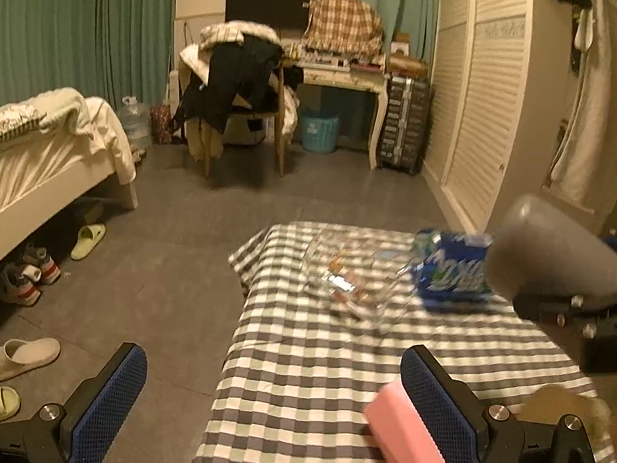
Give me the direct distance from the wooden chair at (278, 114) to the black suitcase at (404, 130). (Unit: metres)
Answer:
0.915
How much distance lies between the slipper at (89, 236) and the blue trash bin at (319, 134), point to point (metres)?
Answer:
1.759
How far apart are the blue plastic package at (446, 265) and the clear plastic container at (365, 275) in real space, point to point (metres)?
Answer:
0.091
